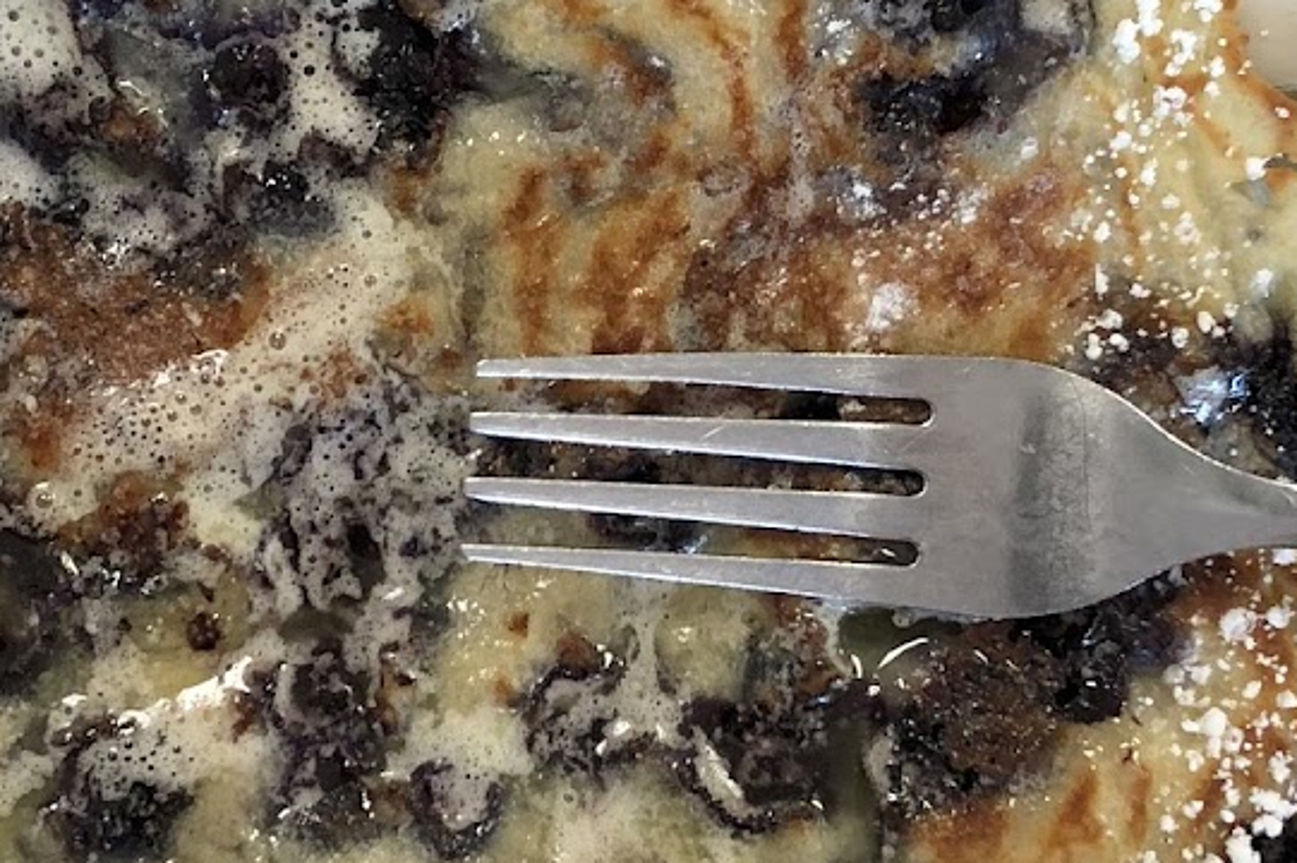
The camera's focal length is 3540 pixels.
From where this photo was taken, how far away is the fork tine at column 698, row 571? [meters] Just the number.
0.340

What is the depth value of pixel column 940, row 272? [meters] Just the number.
0.346

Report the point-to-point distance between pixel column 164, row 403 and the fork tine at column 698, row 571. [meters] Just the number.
0.055

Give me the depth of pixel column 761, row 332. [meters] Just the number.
0.349

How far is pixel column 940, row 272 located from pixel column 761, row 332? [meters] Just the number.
0.018

